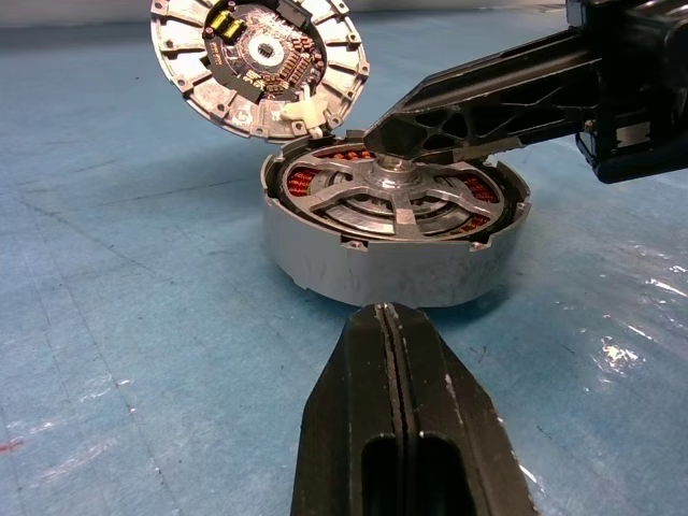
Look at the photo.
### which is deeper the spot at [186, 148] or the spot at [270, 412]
The spot at [186, 148]

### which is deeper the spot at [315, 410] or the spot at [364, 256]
The spot at [364, 256]

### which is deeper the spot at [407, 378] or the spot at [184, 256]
The spot at [184, 256]

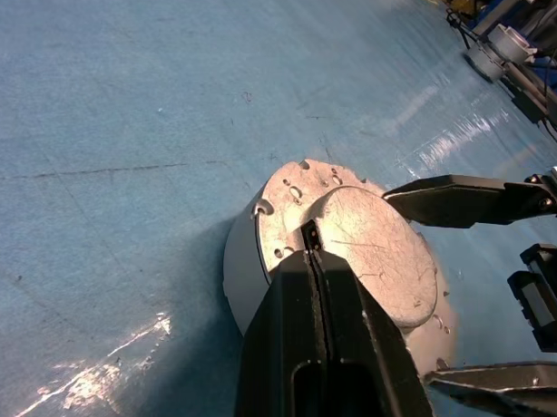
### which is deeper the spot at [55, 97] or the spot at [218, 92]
The spot at [218, 92]

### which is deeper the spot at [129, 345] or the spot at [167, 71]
The spot at [167, 71]

